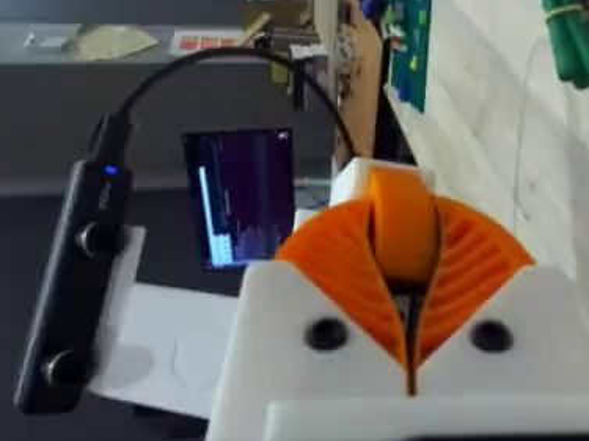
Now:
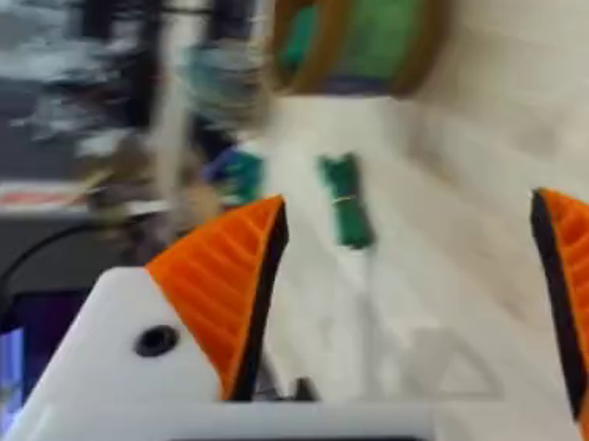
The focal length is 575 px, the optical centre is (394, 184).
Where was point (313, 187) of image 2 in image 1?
[504, 4]
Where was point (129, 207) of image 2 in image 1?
[292, 52]
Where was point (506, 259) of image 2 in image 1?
out of view
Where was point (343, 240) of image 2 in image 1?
[565, 74]
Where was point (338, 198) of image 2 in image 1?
[555, 9]
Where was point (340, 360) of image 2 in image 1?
[543, 236]
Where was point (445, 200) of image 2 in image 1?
out of view
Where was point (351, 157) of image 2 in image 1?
out of view
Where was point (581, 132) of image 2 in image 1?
out of view
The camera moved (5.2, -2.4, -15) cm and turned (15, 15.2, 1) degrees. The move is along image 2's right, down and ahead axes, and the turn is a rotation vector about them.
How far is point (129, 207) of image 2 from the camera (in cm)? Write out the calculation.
Same point in image 1: (292, 52)
Lens distortion: small
Corrected for the turn = (292, 52) rotated by (-15, -15.2, -1) degrees = (126, 204)
Disparity in x = 126 - 129 = -3 px, too small to triangulate
Depth ≈ 296.8 cm
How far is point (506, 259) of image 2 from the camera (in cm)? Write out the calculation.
Same point in image 1: out of view, so can't triangulate
Depth ≈ 35.1 cm
